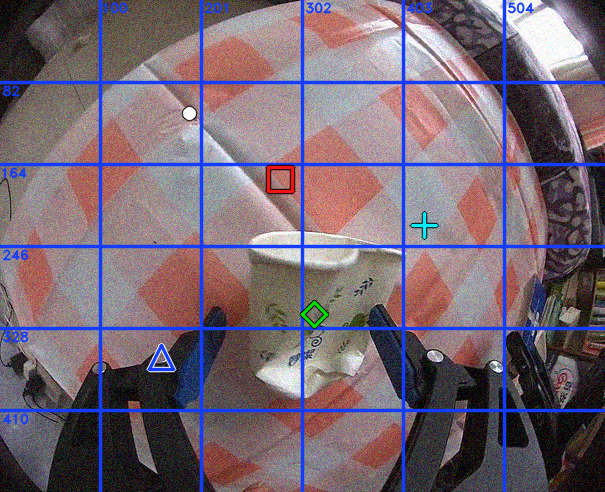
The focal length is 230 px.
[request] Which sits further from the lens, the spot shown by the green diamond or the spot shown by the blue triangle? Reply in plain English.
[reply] Of the spot shown by the blue triangle and the spot shown by the green diamond, the one sitting further away is the spot shown by the green diamond.
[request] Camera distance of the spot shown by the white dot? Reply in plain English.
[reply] The spot shown by the white dot lies at roughly 4.7 inches from the camera.
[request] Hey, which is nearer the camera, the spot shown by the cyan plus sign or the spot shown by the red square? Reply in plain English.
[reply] Comparing the spot shown by the cyan plus sign with the spot shown by the red square, the nearer to the camera is the spot shown by the red square.
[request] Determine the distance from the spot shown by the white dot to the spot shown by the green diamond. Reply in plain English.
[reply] A straight line from the spot shown by the white dot to the spot shown by the green diamond would be 5.6 inches long.
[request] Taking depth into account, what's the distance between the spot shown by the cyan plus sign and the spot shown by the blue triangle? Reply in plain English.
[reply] The real-world distance between the spot shown by the cyan plus sign and the spot shown by the blue triangle is approximately 7.0 inches.
